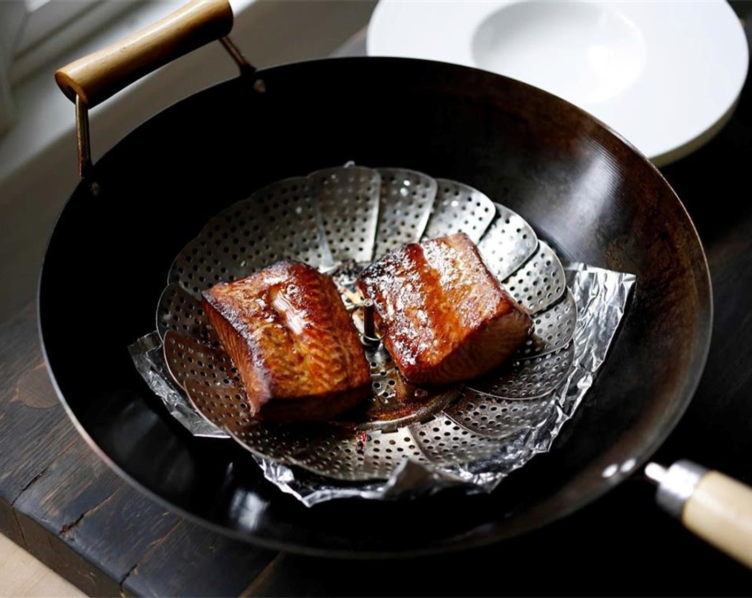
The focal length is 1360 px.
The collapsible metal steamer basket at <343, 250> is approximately 24 cm in width.
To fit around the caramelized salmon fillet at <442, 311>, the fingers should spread 8 cm.
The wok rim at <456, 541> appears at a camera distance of 65 cm.
